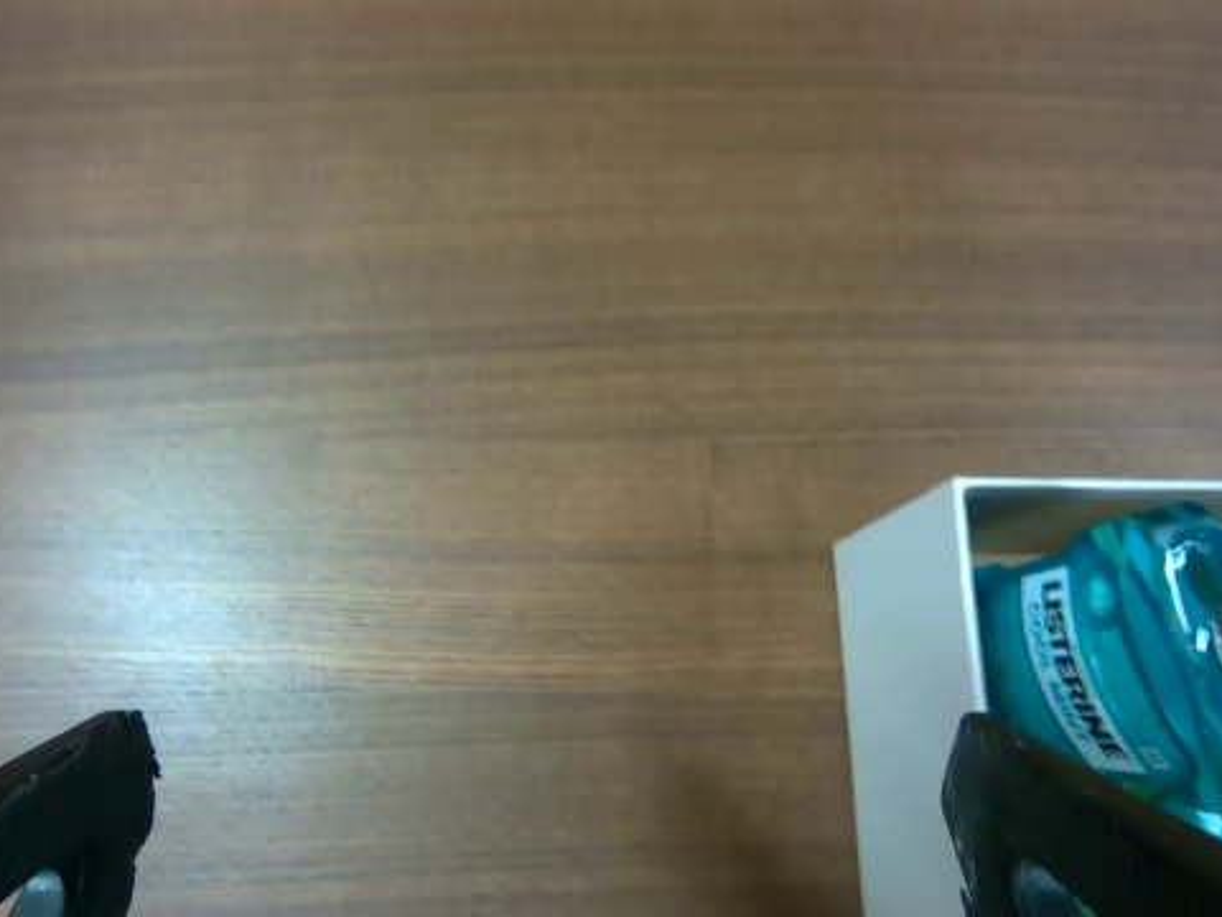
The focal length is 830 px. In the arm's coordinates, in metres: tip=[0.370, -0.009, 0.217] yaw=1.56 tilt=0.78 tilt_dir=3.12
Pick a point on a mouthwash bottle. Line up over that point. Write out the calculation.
Mouthwash bottle: at (1172, 658)
Where the gripper would land: (544, 743)
Error right in the picture ~ 0.150 m
Error up in the picture ~ 0.020 m
Picture right, in the arm's axes = (cos(yaw), sin(yaw)) = (cos(1.56), sin(1.56)) = (0.011, 1.000)
Picture up, in the arm's axes = (-sin(yaw), cos(yaw)) = (-1.000, 0.011)
Move = error right * picture right + error up * picture up = 0.150 * (0.011, 1.000) + 0.020 * (-1.000, 0.011) = (-0.018, 0.150) m
Goal = tip + move = (0.370, -0.009) + (-0.018, 0.150) = (0.352, 0.141) m
Length of the move = sqrt((-0.018)**2 + 0.150**2) = 0.151 m
Already lined up (within 0.02 m)? 0.151 >= 0.02, so no
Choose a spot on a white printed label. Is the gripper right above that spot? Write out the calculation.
White printed label: at (1047, 615)
Where the gripper would land: (544, 743)
Error right in the picture ~ 0.140 m
Error up in the picture ~ 0.035 m
Picture right, in the arm's axes = (cos(yaw), sin(yaw)) = (cos(1.56), sin(1.56)) = (0.011, 1.000)
Picture up, in the arm's axes = (-sin(yaw), cos(yaw)) = (-1.000, 0.011)
Move = error right * picture right + error up * picture up = 0.140 * (0.011, 1.000) + 0.035 * (-1.000, 0.011) = (-0.033, 0.140) m
Goal = tip + move = (0.370, -0.009) + (-0.033, 0.140) = (0.337, 0.131) m
Length of the move = sqrt((-0.033)**2 + 0.140**2) = 0.144 m
Lined up (within 0.02 m)? 0.144 >= 0.02, so no
